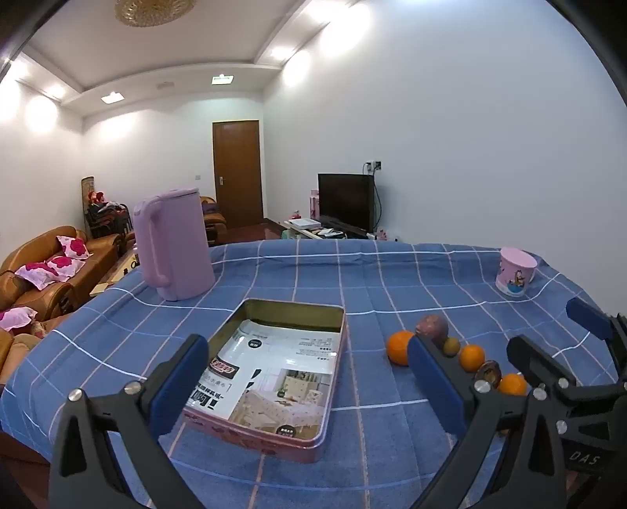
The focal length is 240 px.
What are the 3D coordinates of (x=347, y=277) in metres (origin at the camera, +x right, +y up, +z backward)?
(0.084, -0.019, -0.491)

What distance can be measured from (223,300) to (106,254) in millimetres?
2828

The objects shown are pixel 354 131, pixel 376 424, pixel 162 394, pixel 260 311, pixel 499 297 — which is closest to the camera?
pixel 162 394

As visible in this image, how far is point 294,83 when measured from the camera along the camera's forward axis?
2.53 m

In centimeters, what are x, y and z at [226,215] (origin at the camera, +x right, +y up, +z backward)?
(-149.2, 98.2, -422.3)

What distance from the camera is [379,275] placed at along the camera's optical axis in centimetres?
49.0

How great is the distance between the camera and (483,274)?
463mm

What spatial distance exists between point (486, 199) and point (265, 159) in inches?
152.92

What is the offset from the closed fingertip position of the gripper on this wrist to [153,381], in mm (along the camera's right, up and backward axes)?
(-54, -5, 65)

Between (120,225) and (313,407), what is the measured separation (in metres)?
4.08

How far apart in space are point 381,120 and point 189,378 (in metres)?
1.93

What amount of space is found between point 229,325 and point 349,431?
0.655 feet

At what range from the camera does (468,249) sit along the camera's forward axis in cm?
49.5

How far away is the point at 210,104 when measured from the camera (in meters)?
3.36

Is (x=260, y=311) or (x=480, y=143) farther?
(x=480, y=143)

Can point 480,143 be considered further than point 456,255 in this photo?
Yes

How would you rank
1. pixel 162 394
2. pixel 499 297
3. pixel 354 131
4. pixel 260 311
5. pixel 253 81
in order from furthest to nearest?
pixel 253 81 > pixel 354 131 > pixel 499 297 > pixel 260 311 > pixel 162 394

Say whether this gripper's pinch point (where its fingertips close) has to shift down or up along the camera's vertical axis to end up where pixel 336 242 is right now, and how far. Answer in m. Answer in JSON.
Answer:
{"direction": "up", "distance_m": 0.093}

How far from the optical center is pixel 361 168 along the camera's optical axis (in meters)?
1.87

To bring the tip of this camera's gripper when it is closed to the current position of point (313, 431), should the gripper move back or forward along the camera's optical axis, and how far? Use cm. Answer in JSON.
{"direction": "forward", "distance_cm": 5.8}

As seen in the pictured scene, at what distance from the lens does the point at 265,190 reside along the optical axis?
14.197 ft

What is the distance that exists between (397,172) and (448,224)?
0.54 m

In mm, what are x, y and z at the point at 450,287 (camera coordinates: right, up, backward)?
(306, -42, -446)

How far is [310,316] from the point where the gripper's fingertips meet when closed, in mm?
207

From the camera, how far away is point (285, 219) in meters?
3.68

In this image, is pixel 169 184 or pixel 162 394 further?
pixel 169 184

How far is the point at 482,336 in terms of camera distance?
0.925ft
